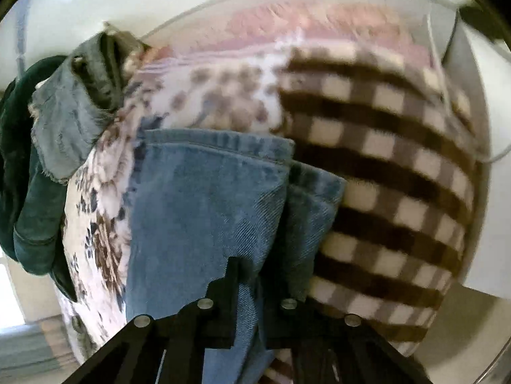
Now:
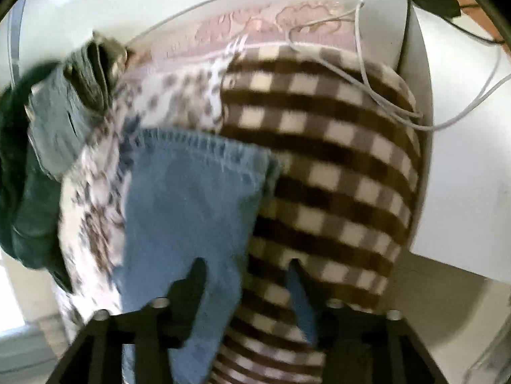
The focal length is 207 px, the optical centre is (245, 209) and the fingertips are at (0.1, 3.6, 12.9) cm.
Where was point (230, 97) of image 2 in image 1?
[295, 102]
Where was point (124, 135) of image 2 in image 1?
[140, 138]
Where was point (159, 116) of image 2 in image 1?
[188, 118]
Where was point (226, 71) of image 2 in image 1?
[283, 69]
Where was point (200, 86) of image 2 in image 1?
[245, 85]
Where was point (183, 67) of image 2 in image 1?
[217, 61]
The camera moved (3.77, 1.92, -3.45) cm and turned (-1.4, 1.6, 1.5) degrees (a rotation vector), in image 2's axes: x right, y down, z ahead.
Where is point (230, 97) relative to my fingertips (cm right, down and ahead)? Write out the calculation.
Match in image 1: (295, 102)
Lens distortion: too large to triangulate
Depth by eye ≈ 14.9 cm
Right of the camera ≈ -1.2 cm
Down from the camera ≈ -9.1 cm
From the fingertips = (right, down, depth) - fingertips = (-1.2, -9.1, 14.9) - (0.1, 3.6, 12.9) = (-1.3, -12.7, 2.0) cm
Between the fingers? no
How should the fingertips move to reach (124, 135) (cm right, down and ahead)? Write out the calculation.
Match in image 1: (140, 138)
Lens distortion: too large to triangulate
Depth by eye ≈ 24.3 cm
Right of the camera ≈ -17.2 cm
Down from the camera ≈ -10.5 cm
From the fingertips = (right, down, depth) - fingertips = (-17.2, -10.5, 24.3) - (0.1, 3.6, 12.9) = (-17.3, -14.1, 11.4) cm
Between the fingers? no
